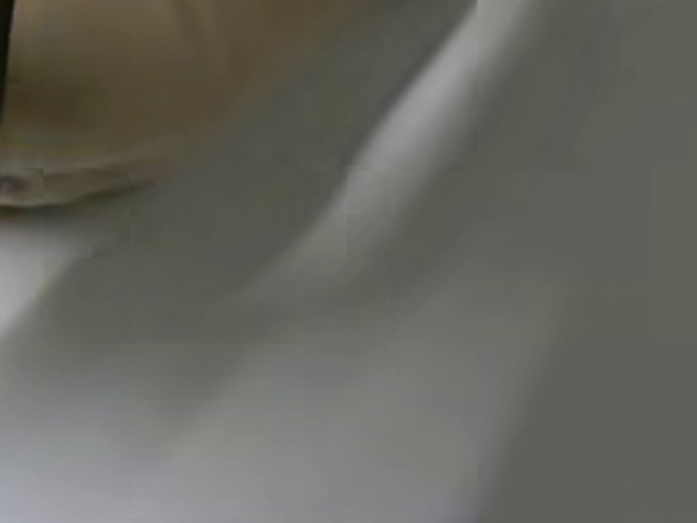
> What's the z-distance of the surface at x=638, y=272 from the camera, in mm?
Approximately 130 mm.
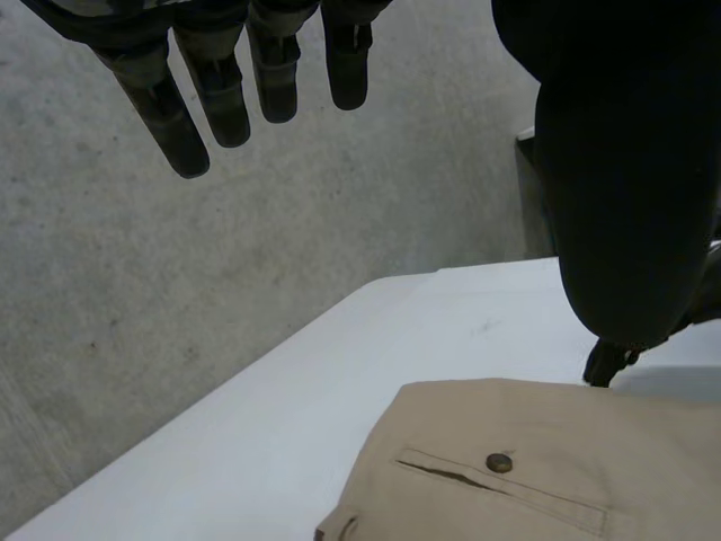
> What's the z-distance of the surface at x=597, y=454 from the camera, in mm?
Approximately 301 mm.
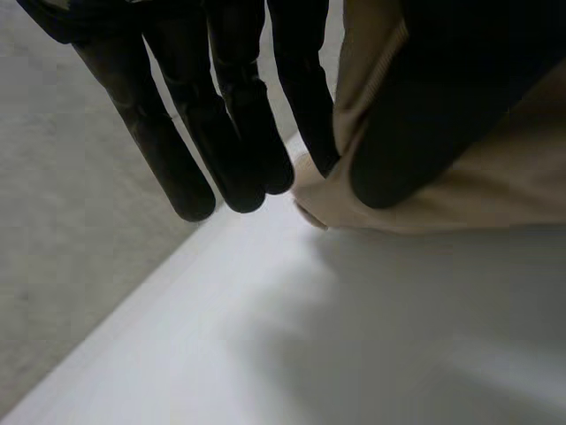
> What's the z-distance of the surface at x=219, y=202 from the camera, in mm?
Approximately 625 mm.
